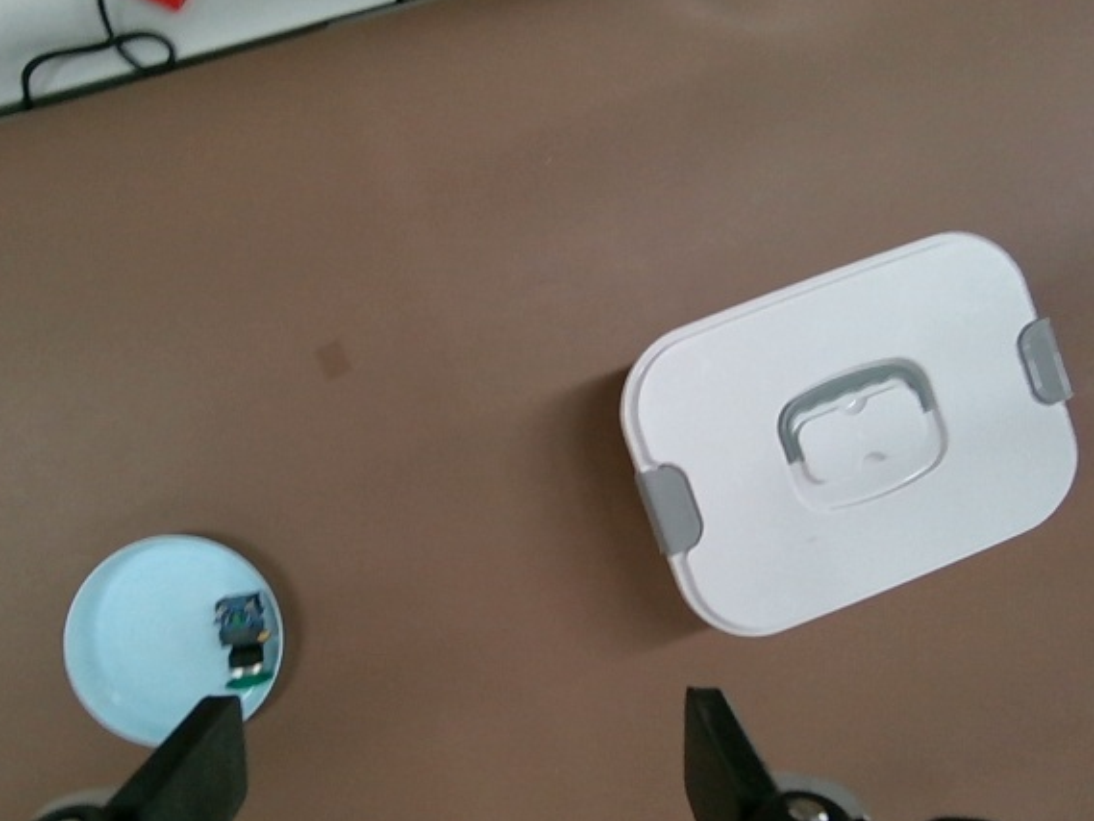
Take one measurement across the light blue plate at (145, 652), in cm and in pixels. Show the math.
Physical size ≈ 18.5 cm
Edge pixels: (65, 667), (275, 605)
Size in the image = √((275 − 65)² + (667 − 605)²) = 219 px
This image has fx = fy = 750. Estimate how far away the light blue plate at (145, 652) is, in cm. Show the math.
Depth = focal length × physical size ÷ size in the image = 750 × 18.5 ÷ 219 = 63.4 cm
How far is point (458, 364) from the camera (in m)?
0.68
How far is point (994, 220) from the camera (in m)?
0.72
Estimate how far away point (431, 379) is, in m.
0.68
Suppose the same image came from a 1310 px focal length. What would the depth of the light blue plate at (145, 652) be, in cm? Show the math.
Depth = focal length × physical size ÷ size in the image = 1310 × 18.5 ÷ 219 = 110.7 cm
